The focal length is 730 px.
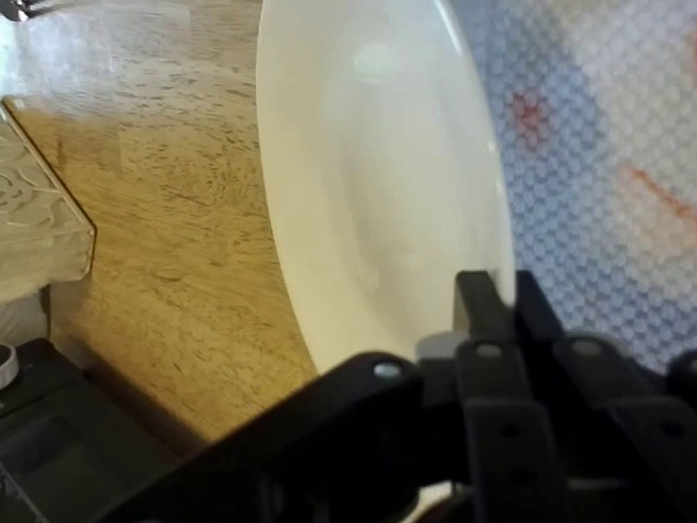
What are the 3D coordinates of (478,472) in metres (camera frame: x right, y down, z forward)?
(0.016, 0.026, 0.090)

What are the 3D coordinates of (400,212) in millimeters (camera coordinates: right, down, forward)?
(15, -14, 204)

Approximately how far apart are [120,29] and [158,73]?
1.63 inches

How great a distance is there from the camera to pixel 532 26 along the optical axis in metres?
0.199

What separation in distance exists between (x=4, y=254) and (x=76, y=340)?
114 mm

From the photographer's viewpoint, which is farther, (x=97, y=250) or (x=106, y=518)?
(x=97, y=250)

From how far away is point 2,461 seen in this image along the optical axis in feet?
1.293

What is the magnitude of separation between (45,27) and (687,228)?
1.312 feet

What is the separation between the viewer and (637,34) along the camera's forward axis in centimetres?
17.8

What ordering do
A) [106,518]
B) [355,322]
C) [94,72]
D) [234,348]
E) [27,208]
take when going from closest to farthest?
[106,518]
[355,322]
[234,348]
[94,72]
[27,208]

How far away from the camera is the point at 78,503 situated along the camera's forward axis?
1.198ft

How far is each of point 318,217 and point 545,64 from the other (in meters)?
0.082

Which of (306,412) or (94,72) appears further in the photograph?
(94,72)

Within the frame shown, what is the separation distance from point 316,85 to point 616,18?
3.37 inches

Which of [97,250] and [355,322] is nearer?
[355,322]

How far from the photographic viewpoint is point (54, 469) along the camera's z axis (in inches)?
15.24

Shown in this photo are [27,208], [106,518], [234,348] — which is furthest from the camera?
[27,208]

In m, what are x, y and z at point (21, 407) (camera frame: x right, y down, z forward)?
(-0.190, 0.085, 0.430)

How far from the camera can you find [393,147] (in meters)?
0.202

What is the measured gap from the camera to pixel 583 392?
0.377ft

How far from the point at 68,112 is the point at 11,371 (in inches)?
6.32

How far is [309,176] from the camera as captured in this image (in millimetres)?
227

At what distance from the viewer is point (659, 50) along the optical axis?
17.5 centimetres
